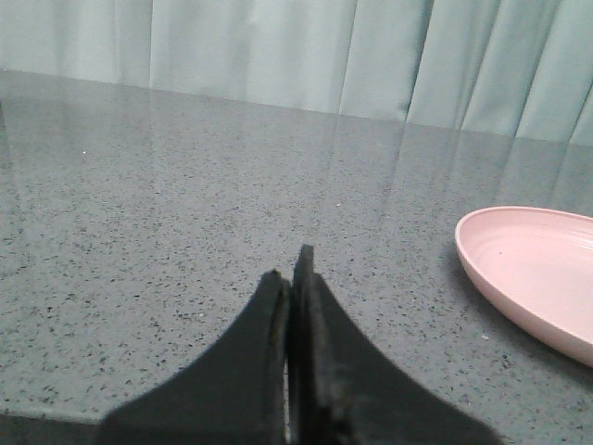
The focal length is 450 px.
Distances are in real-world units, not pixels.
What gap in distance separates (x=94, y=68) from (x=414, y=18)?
0.521m

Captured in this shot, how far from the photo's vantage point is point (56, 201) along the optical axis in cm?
34.5

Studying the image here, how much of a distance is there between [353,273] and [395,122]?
1.690 ft

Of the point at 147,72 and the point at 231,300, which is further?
the point at 147,72

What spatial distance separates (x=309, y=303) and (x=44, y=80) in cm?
76.9

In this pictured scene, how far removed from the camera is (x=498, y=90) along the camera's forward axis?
758mm

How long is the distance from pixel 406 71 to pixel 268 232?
1.652 ft

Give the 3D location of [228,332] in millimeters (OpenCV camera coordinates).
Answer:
(-13, 25, 87)

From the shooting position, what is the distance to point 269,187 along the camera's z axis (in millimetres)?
424

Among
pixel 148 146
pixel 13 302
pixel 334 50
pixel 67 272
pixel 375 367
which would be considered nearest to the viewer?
pixel 375 367

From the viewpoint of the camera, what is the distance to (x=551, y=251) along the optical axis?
359 millimetres

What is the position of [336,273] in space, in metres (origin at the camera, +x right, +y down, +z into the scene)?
(0.026, 0.047, 0.298)

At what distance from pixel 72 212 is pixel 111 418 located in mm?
310

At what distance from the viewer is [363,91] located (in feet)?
2.472

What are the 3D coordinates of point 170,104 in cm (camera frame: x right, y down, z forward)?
(-18.9, -14.6, 68.1)

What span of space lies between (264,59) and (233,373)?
720 millimetres

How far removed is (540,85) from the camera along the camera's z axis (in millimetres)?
753

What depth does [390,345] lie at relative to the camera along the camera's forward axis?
240 mm

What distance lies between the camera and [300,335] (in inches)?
4.09

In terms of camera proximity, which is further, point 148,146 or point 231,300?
point 148,146

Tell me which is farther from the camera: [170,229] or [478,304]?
[170,229]

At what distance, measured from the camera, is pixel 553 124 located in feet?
2.554

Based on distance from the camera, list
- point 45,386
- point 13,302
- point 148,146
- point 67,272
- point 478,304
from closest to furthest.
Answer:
point 45,386, point 13,302, point 67,272, point 478,304, point 148,146
